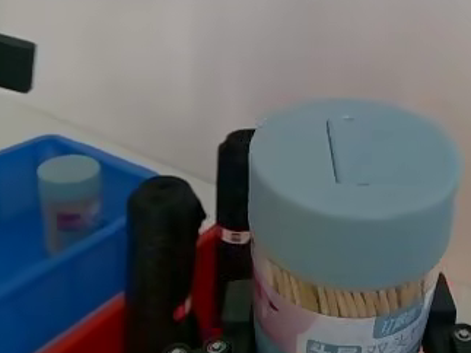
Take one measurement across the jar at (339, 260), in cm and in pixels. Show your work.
Physical size ~ 4.0 cm
Edges: (254, 260), (439, 260)
Size in the image = 439 - 254 = 185 px
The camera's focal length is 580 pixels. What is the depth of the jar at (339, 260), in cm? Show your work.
Distance = focal length * physical size / size in the image = 580 * 4.0 / 185 = 12.5 cm
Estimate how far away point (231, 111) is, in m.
0.611
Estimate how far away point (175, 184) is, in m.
0.322
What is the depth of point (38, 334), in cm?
40.0
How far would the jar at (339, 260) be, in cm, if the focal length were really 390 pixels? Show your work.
Distance = focal length * physical size / size in the image = 390 * 4.0 / 185 = 8.4 cm
